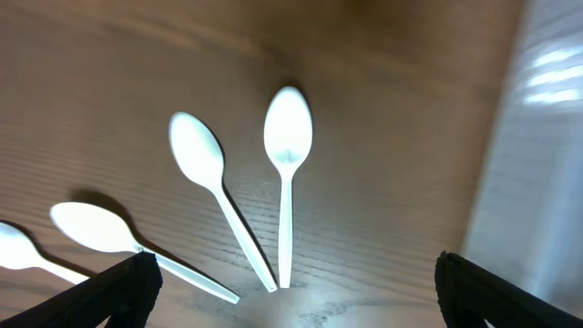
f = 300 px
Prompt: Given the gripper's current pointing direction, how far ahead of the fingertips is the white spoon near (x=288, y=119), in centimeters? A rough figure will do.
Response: Estimated 15 centimeters.

